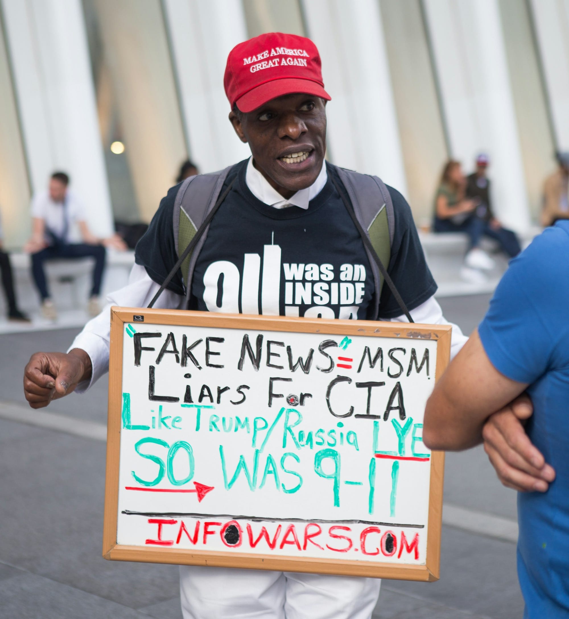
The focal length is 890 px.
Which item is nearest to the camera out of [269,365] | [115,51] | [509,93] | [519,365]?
[519,365]

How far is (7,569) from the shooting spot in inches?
143

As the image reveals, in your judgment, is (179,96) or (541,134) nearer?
(179,96)

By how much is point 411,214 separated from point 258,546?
0.90 meters

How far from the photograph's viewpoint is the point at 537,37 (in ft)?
56.9

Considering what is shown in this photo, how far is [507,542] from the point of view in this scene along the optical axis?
4.00 m

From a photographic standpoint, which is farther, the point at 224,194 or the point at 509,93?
the point at 509,93

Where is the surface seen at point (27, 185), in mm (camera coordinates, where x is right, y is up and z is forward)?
(-3295, 1597, 11367)

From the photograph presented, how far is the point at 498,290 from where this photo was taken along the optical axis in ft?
4.45

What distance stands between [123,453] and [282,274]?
57cm

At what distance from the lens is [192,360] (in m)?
2.09

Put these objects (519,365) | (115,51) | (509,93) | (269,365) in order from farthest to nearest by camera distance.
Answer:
1. (509,93)
2. (115,51)
3. (269,365)
4. (519,365)

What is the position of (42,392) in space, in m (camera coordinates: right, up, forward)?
(-0.57, -0.20, 2.09)

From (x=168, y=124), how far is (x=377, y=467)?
1139 centimetres

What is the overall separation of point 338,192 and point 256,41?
1.35ft

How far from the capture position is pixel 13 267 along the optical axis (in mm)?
9875

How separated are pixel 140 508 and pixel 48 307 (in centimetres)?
737

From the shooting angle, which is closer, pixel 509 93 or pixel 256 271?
pixel 256 271

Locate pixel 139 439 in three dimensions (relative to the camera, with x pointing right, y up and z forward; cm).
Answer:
(-35, -31, 211)

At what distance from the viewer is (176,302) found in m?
2.38

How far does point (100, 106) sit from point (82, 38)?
1758 mm

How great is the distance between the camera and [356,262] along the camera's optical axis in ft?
7.00

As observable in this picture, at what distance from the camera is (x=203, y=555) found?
2.09 metres
